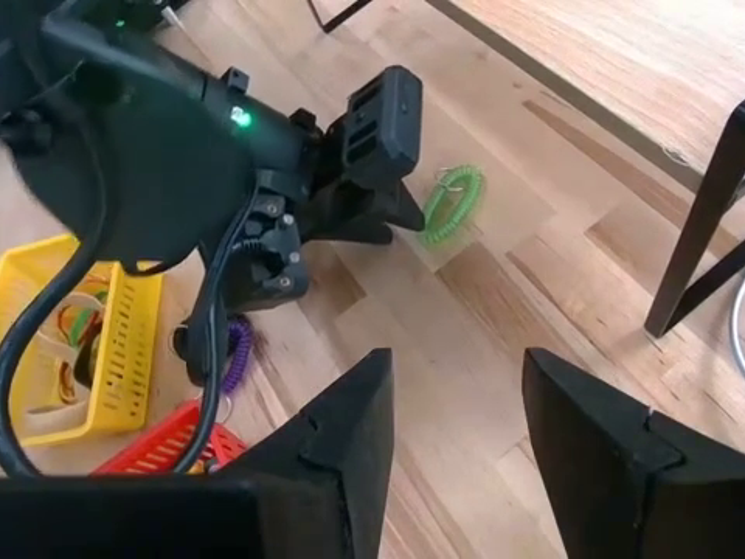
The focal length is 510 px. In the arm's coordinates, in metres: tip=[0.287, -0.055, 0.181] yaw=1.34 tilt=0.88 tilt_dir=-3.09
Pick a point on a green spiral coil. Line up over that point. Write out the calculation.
Green spiral coil: at (463, 179)
Going straight down, the gripper lands at: (551, 469)
Gap right in the image ≈ -0.039 m
Gap up in the image ≈ 0.198 m
Image right, in the arm's axes = (cos(yaw), sin(yaw)) = (cos(1.34), sin(1.34)) = (0.229, 0.973)
Image up, in the arm's axes = (-sin(yaw), cos(yaw)) = (-0.973, 0.229)
Move = gap right * image right + gap up * image up = -0.039 * (0.229, 0.973) + 0.198 * (-0.973, 0.229) = (-0.202, 0.007) m
Target = tip + move = (0.287, -0.055) + (-0.202, 0.007) = (0.085, -0.048) m
Length of the move = sqrt((-0.202)^2 + 0.007^2) = 0.202 m
Lined up already (within 0.02 m)? 0.202 >= 0.02, so no
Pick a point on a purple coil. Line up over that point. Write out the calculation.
Purple coil: at (242, 333)
Going straight down, the gripper lands at: (551, 469)
Gap right in the image ≈ -0.196 m
Gap up in the image ≈ 0.092 m
Image right, in the arm's axes = (cos(yaw), sin(yaw)) = (cos(1.34), sin(1.34)) = (0.229, 0.973)
Image up, in the arm's axes = (-sin(yaw), cos(yaw)) = (-0.973, 0.229)
Move = gap right * image right + gap up * image up = -0.196 * (0.229, 0.973) + 0.092 * (-0.973, 0.229) = (-0.134, -0.170) m
Target = tip + move = (0.287, -0.055) + (-0.134, -0.170) = (0.153, -0.225) m
Length of the move = sqrt((-0.134)^2 + (-0.170)^2) = 0.216 m
Lined up already (within 0.02 m)? 0.216 >= 0.02, so no
